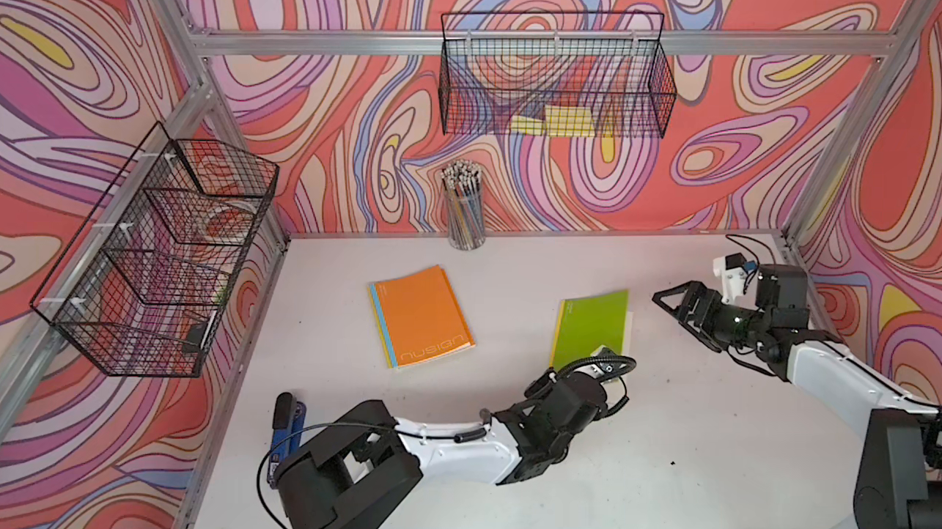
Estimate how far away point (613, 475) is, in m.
0.880
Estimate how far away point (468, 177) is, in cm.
107.2
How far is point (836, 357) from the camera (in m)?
0.612
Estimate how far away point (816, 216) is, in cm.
118.9
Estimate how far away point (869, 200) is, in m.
1.038
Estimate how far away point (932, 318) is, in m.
0.845
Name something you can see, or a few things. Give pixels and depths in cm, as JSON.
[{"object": "metal pen cup", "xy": [465, 195], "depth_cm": 109.0}, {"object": "yellow sticky notes", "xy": [571, 123], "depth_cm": 84.1}]
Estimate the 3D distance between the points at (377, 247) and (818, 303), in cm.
98.9
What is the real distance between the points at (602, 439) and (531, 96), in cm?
63.9
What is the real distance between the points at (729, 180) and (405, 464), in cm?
96.2
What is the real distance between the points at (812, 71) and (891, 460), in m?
0.775
